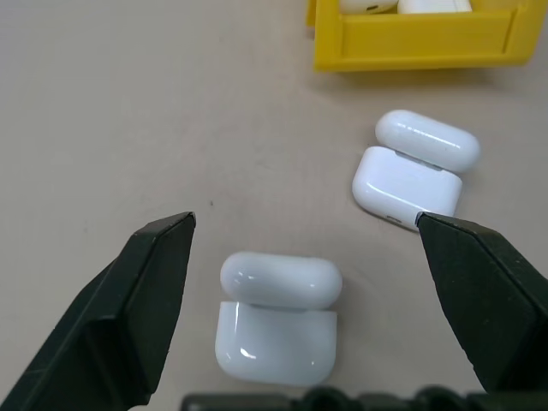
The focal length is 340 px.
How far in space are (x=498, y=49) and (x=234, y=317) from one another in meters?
0.181

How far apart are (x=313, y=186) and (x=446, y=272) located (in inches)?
3.76

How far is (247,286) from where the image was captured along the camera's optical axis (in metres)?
0.129

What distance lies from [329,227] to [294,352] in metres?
0.061

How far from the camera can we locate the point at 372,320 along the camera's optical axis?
0.142 meters

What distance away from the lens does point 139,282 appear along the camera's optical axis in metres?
0.063

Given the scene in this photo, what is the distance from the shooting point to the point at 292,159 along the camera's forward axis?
18.1 centimetres

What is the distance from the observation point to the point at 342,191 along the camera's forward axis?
0.173m

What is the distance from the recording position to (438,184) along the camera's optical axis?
0.154m

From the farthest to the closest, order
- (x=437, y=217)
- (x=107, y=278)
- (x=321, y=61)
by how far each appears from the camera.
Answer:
(x=321, y=61), (x=437, y=217), (x=107, y=278)

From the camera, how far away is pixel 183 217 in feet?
0.305

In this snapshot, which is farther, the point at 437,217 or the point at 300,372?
the point at 300,372

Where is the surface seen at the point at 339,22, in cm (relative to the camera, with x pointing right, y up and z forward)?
(3.3, 9.2, 16.7)

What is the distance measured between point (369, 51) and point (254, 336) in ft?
0.479

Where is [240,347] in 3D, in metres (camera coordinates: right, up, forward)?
(-0.013, -0.056, 0.135)

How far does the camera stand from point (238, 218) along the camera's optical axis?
167 millimetres

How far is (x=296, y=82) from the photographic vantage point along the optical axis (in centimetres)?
20.2

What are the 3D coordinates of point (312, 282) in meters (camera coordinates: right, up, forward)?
(0.015, -0.029, 0.128)

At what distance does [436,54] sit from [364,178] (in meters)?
0.073

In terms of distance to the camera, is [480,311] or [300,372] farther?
[300,372]

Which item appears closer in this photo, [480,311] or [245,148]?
[480,311]

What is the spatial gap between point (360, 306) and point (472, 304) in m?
0.074

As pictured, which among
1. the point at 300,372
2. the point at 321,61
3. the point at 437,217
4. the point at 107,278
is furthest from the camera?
the point at 321,61
